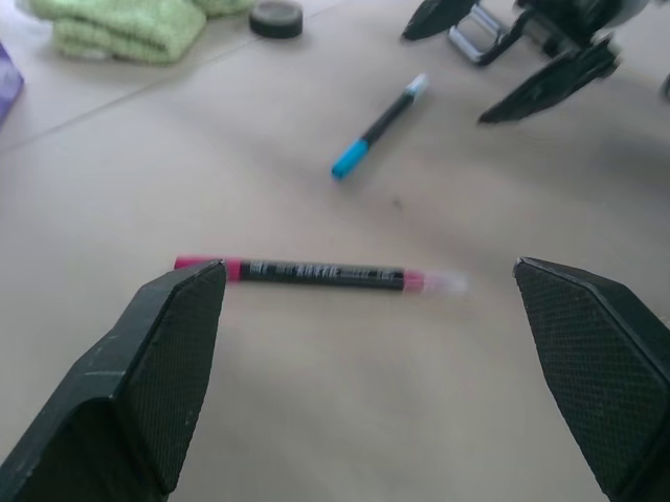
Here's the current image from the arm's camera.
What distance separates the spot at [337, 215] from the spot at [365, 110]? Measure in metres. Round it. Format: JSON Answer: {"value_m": 0.11}
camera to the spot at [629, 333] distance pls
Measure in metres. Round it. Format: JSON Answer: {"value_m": 0.06}
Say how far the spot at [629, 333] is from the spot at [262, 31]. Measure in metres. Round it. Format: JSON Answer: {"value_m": 0.39}
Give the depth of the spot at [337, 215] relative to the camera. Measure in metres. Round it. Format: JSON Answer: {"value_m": 0.23}
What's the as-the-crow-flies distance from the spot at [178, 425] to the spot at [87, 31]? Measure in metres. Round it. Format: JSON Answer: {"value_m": 0.35}
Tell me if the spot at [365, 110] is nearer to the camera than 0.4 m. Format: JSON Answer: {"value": true}
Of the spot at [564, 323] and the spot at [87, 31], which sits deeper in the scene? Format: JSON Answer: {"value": "spot at [87, 31]"}
